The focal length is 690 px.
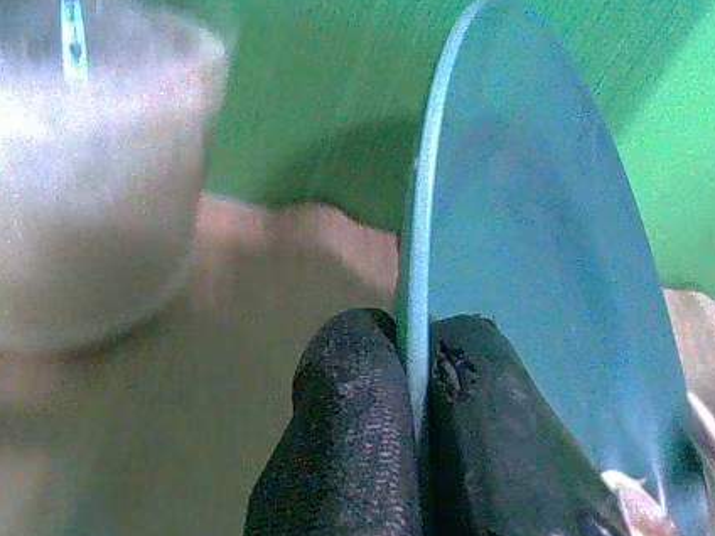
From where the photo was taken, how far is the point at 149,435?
0.801 ft

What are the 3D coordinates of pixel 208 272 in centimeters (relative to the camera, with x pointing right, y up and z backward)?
(-6.6, -0.2, -30.2)

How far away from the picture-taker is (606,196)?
0.228 meters

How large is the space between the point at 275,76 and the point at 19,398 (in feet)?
0.506

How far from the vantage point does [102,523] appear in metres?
0.219

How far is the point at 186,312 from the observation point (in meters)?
0.284

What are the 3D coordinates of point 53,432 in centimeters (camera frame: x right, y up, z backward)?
(-10.5, -5.7, -23.5)

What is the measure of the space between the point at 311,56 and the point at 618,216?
130mm

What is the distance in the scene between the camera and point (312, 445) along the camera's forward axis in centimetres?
6.6

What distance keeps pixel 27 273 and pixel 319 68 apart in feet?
0.437

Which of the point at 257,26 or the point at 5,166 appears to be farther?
the point at 257,26

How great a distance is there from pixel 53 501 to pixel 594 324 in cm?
18.6

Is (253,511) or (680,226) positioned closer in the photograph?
(253,511)

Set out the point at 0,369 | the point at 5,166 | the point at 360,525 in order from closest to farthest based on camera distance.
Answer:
the point at 360,525
the point at 5,166
the point at 0,369

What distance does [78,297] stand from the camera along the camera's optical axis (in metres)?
0.237

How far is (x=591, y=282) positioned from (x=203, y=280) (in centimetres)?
16.1

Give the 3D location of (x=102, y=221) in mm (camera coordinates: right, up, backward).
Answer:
(-83, 15, -222)

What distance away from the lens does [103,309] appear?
0.813 feet

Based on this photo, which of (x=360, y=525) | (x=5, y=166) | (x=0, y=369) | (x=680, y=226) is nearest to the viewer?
(x=360, y=525)

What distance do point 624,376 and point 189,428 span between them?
6.21 inches

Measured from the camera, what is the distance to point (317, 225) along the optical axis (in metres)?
0.333

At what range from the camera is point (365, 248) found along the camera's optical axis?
0.338 meters
